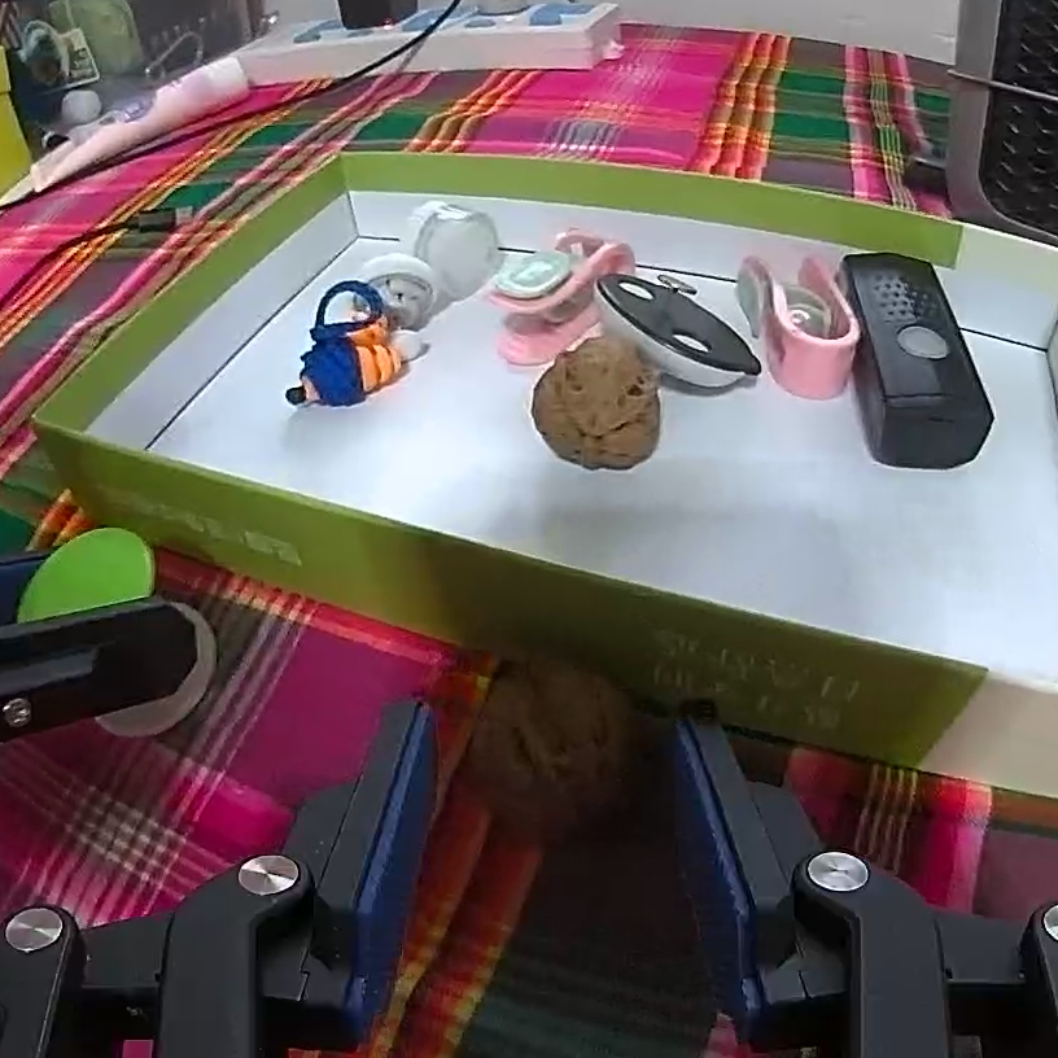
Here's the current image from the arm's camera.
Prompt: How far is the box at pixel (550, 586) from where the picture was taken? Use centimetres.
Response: 12.5 cm

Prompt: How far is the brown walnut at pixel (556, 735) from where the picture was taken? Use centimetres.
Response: 12.0 cm

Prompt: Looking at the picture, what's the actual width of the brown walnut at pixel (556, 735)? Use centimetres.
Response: 2.8 cm

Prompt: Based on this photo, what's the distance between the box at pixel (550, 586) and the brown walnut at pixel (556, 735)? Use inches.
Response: 0.9 in

